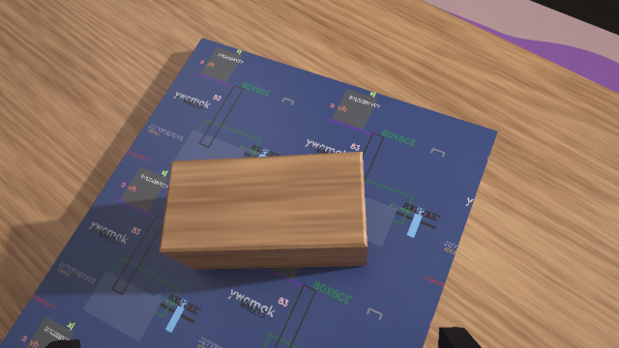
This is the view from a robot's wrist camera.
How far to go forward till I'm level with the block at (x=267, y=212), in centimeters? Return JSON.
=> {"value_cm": 5.0}
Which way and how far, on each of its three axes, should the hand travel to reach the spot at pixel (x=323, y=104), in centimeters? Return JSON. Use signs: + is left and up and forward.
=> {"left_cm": -2.2, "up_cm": 4.6, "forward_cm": 11.3}
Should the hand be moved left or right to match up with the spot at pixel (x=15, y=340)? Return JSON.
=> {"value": "left"}
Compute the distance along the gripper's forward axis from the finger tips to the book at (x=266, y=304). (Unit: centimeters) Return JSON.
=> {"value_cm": 6.1}
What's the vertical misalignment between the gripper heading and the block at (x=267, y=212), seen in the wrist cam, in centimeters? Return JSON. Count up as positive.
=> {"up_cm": 1.6}
